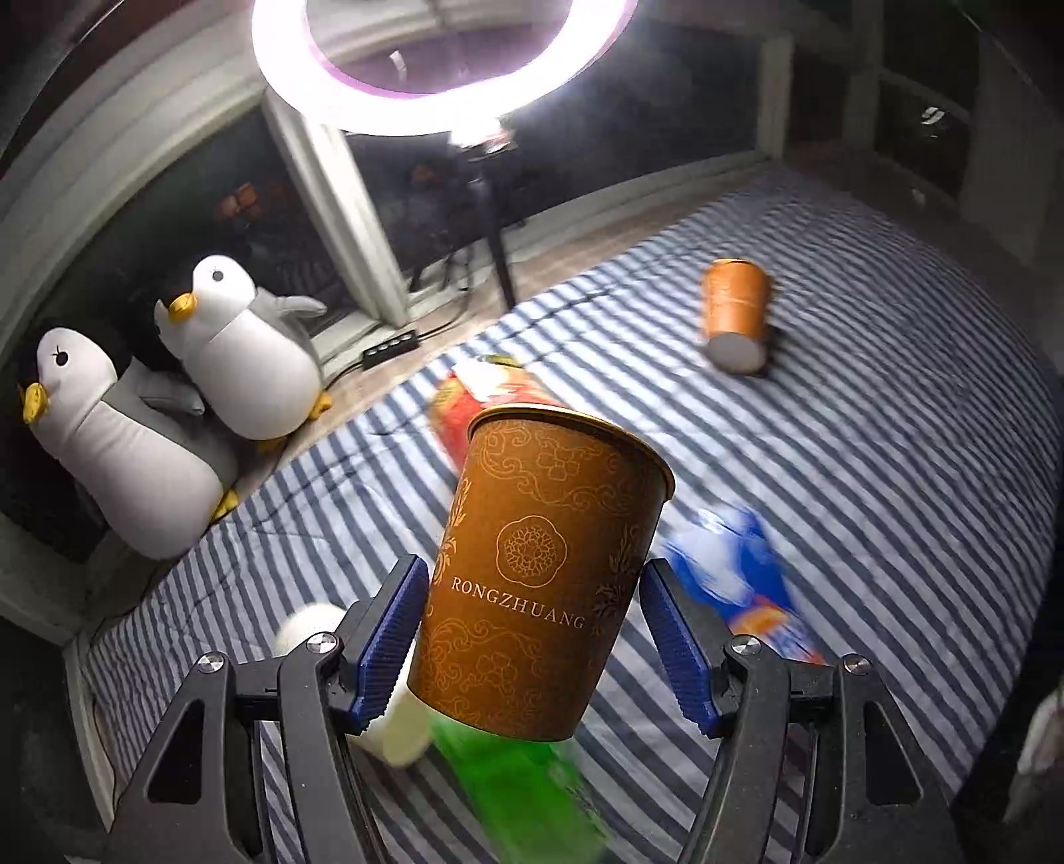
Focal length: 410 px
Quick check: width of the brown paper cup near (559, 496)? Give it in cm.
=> 5.5
